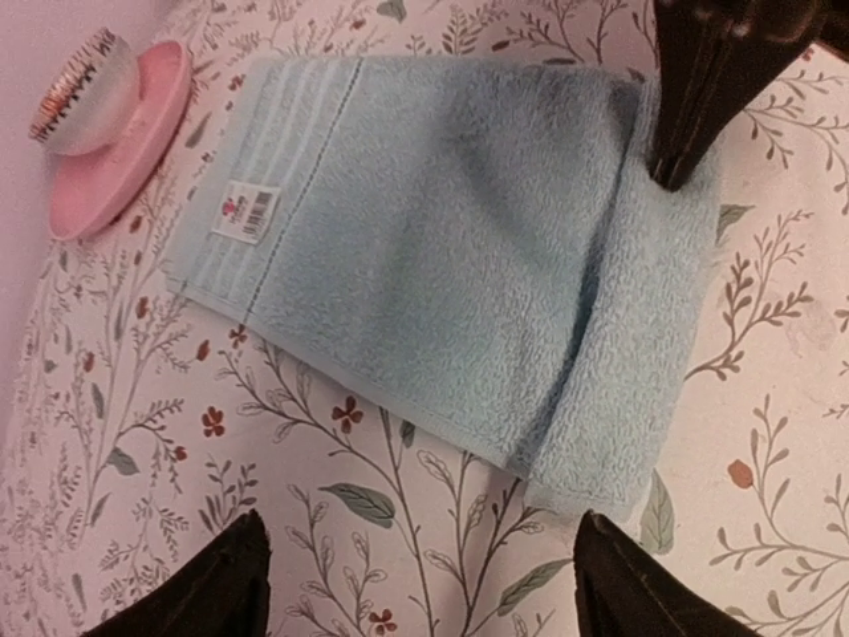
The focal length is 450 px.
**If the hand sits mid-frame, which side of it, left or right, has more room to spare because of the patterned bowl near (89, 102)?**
Right.

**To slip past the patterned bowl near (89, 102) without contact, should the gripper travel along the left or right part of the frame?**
Right.

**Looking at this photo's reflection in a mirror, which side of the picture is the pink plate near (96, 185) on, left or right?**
Right.

